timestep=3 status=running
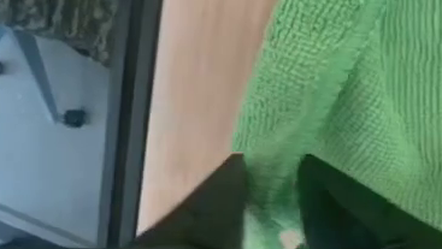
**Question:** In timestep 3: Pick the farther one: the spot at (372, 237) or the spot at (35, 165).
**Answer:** The spot at (35, 165)

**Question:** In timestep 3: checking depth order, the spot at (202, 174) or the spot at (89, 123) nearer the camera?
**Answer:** The spot at (202, 174)

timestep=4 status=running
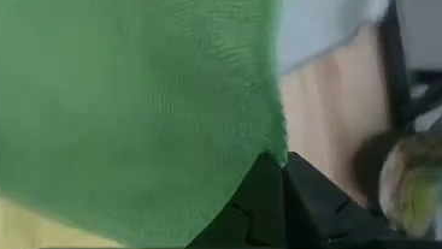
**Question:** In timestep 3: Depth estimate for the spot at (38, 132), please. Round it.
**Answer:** 4 feet

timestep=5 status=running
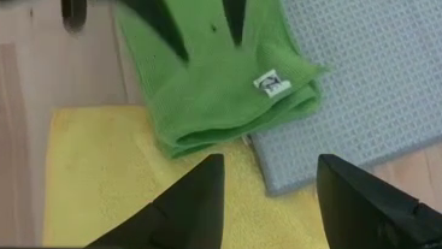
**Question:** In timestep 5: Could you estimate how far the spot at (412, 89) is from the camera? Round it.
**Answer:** 1 foot

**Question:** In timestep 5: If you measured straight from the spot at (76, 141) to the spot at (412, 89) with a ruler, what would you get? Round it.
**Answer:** 1 foot

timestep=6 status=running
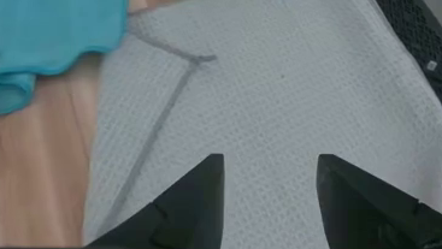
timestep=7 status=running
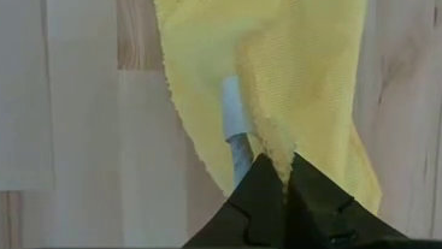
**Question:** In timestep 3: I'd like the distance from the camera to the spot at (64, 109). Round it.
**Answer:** 4 feet

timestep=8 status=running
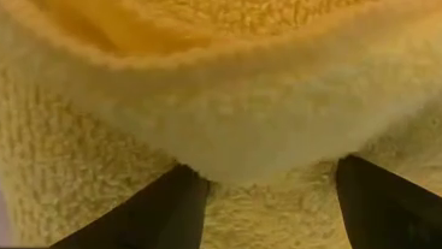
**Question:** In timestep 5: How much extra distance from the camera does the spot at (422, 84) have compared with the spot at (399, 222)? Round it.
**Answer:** 1 foot

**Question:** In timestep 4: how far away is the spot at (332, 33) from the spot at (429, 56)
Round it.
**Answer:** 5 feet

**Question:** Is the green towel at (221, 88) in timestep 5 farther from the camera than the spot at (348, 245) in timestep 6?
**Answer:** Yes

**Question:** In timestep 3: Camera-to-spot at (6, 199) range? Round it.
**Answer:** 4 feet

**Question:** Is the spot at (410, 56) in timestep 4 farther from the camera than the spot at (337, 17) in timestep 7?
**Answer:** Yes

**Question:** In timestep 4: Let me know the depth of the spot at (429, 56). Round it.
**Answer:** 6 feet

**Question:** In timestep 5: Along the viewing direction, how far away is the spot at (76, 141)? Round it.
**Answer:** 1 foot

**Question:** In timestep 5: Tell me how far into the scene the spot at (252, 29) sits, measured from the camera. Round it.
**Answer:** 1 foot

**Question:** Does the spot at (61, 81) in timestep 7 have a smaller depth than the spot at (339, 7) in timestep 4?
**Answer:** Yes

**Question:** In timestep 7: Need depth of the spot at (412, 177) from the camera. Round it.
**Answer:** 1 foot

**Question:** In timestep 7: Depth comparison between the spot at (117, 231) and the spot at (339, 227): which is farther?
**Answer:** The spot at (117, 231)

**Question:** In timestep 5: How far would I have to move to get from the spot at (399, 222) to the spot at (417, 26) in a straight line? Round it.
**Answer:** 1 foot

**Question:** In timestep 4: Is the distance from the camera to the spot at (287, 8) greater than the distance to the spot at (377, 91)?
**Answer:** No

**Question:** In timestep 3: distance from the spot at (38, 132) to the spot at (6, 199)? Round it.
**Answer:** 1 foot

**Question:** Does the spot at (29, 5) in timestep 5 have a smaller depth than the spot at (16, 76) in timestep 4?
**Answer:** No

